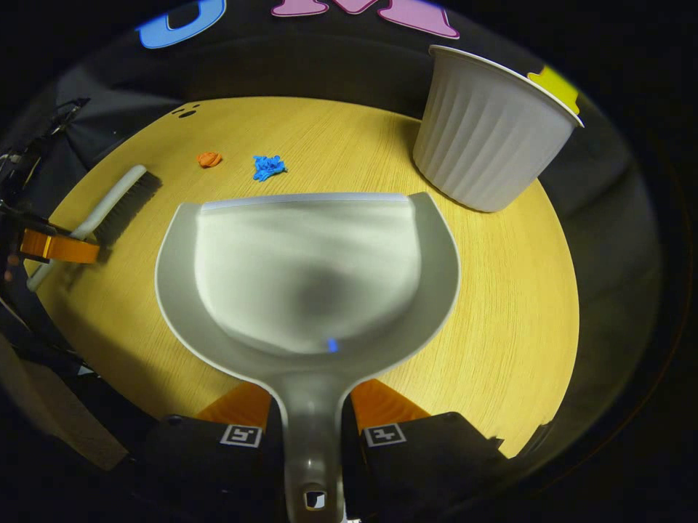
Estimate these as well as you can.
> Please report the distance between the lens and the surface at [189, 144]. Give it in metres. Return JSON.
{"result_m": 0.331}
> Guess how far the surface at [319, 239] is from the lens. Give it in metres. Return JSON.
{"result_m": 0.177}
> How far is the surface at [305, 233] from where the picture was taken? Give it in metres. Return JSON.
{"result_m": 0.176}
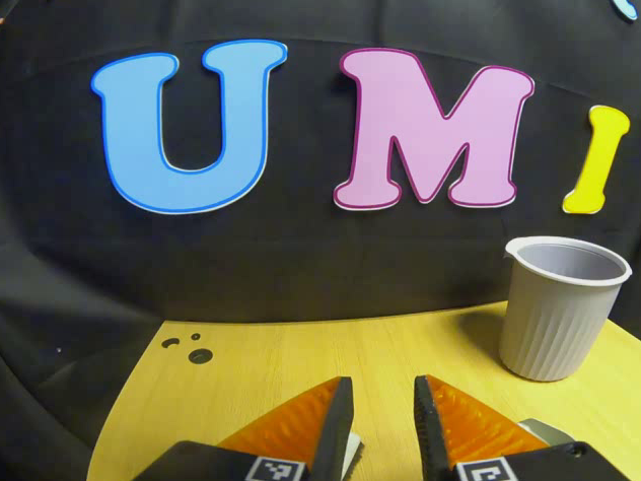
> Please report the distance between the lens and the surface at [353, 121]. Give it in metres. Return JSON.
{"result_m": 0.467}
> Guess how far the surface at [530, 237] is from the lens. Give it in metres. Return JSON.
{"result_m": 0.497}
> How far is the surface at [508, 5] from where the picture was taken? Give it in metres. Return JSON.
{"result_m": 0.355}
